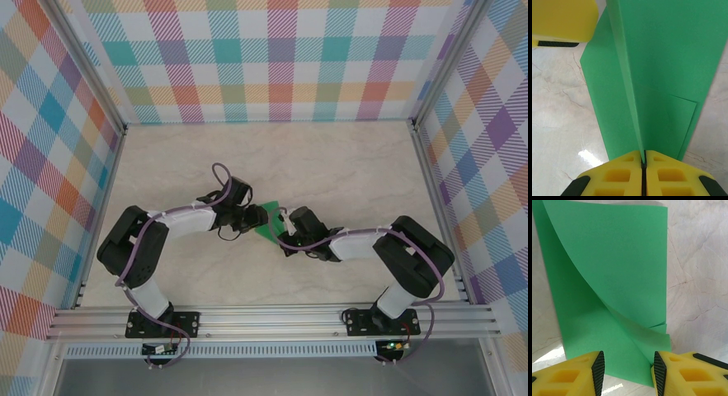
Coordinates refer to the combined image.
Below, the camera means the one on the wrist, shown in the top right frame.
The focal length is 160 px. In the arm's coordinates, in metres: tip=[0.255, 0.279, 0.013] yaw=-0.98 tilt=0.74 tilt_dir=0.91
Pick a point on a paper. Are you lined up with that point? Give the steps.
Paper: pixel (633, 80)
Where the gripper would land if it went straight down: (646, 158)
Offset right in the image ≈ -0.008 m
Offset up in the image ≈ 0.050 m
Image right, in the arm's axes = (cos(yaw), sin(yaw)) = (cos(-0.98), sin(-0.98)) = (0.557, -0.830)
Image up, in the arm's axes = (-sin(yaw), cos(yaw)) = (0.830, 0.557)
Move = offset right × image right + offset up × image up = -0.008 × (0.557, -0.830) + 0.050 × (0.830, 0.557) = (0.037, 0.034) m
New position = tip + move = (0.255, 0.279) + (0.037, 0.034) = (0.292, 0.313) m
Distance to move = √(0.037² + 0.034²) = 0.050 m
Lined up (within 0.02 m)? 0.050 ≥ 0.02, so no
